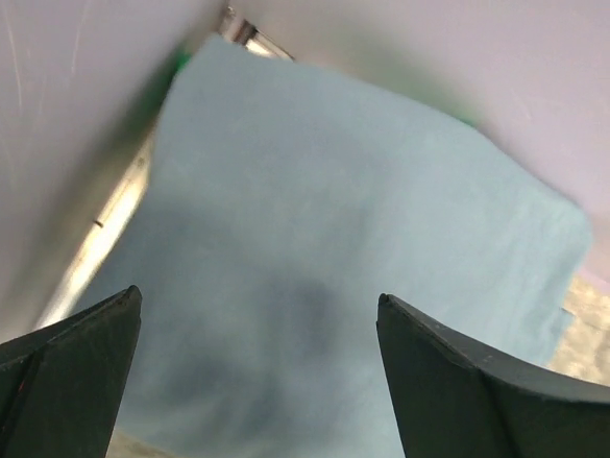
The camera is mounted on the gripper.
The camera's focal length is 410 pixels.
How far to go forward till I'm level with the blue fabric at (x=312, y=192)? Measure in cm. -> approximately 8.8 centimeters
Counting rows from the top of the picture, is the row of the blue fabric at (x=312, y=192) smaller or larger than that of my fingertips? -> smaller
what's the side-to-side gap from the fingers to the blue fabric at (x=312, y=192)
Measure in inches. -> 1.0 inches to the right
